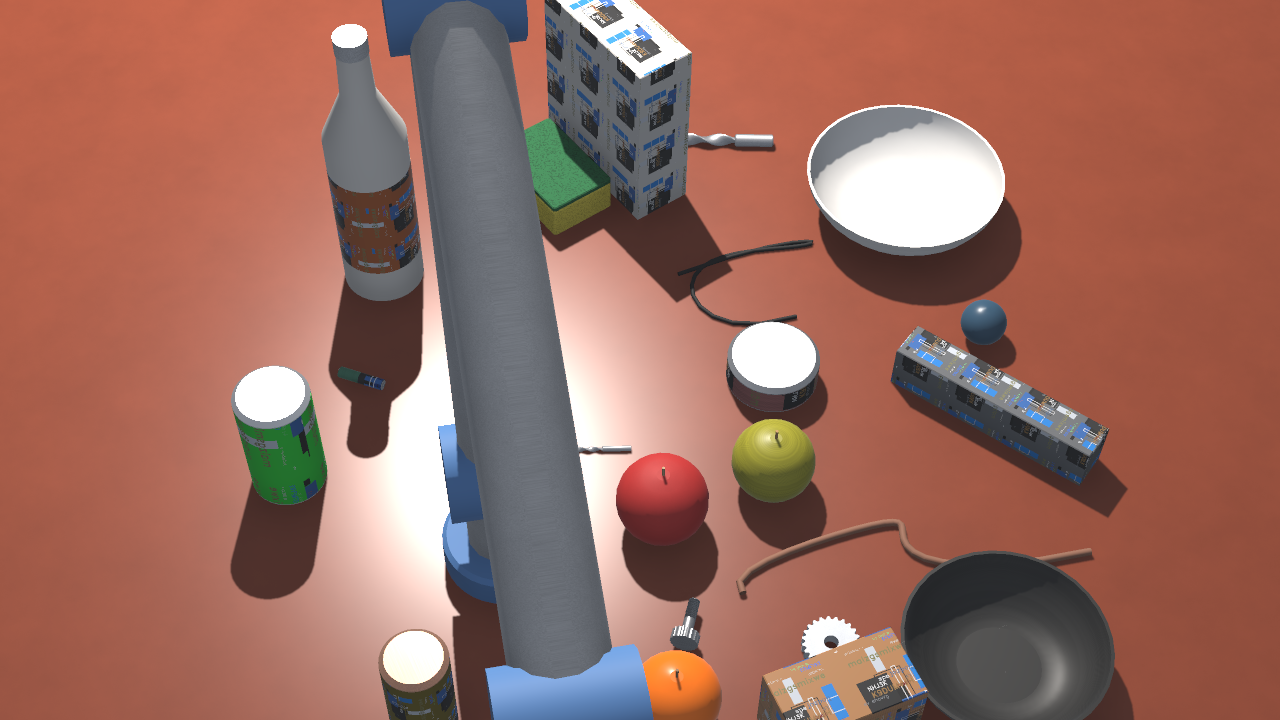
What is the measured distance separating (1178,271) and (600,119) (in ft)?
1.92

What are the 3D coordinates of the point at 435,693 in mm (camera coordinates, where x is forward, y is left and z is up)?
(1346, 152, -248)

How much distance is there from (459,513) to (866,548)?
0.37m

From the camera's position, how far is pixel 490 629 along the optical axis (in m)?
1.51

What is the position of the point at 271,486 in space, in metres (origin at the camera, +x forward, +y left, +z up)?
(1.561, 0.318, -0.109)

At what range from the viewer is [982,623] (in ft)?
4.98

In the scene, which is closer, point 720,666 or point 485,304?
point 485,304

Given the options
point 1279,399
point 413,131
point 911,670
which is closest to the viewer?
point 911,670

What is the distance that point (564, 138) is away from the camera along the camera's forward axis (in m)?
1.81

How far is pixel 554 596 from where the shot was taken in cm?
102.0

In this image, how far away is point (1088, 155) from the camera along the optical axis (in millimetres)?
1866

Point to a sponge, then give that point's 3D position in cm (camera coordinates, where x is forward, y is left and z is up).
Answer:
(564, 178), at (178.1, 7.4, 17.9)

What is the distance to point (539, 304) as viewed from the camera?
1070 millimetres

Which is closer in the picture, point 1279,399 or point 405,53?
point 405,53

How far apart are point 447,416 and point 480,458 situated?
0.60 metres

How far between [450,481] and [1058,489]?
21.90 inches

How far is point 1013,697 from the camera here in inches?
58.08

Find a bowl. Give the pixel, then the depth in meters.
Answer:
(1007, 639), 1.508 meters

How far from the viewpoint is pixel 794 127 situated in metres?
1.89
